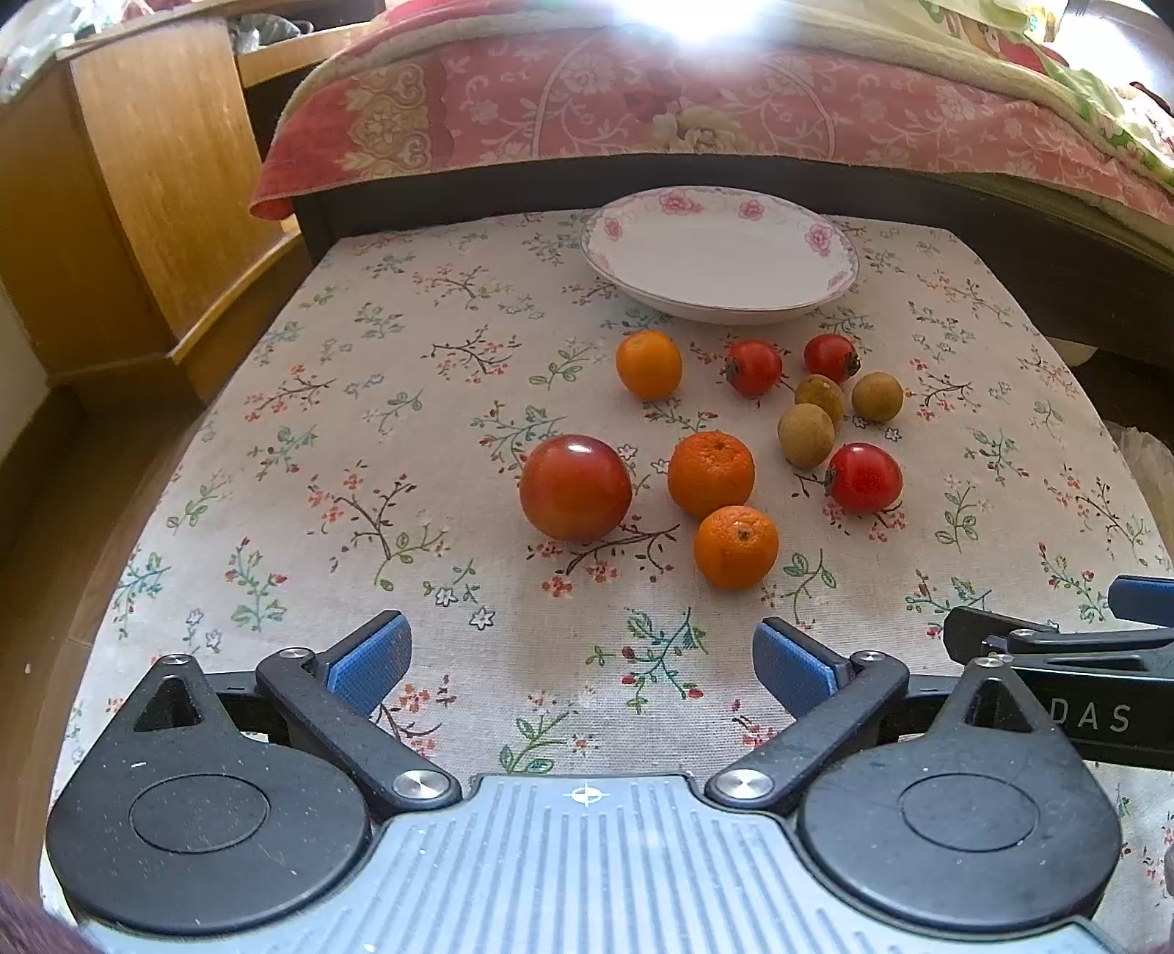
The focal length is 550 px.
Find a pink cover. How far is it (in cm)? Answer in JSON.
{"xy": [601, 91], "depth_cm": 35.1}
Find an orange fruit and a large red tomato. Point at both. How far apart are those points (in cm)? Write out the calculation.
Orange fruit: pixel (711, 468), depth ≈ 20.7 cm
Large red tomato: pixel (577, 485), depth ≈ 19.8 cm
Difference in the image plane ≈ 5.2 cm
Depth difference = 20.7 − 19.8 = 0.9 cm
Total distance = √(difference in the image plane² + depth difference²) = √(5.2² + 0.9²) = 5.3 cm
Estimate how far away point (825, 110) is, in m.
0.337
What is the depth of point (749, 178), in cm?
38.7
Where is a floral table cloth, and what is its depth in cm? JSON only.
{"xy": [348, 481], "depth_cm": 24.9}
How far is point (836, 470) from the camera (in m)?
0.212
